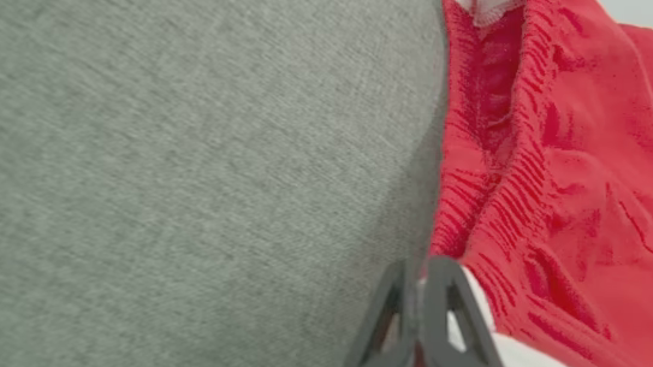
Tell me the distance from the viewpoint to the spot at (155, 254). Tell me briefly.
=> Somewhere near 5.4 inches.
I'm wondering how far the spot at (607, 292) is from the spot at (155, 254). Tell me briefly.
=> Roughly 6.3 inches.
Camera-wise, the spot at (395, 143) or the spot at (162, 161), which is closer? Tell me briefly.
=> Looks like the spot at (162, 161).
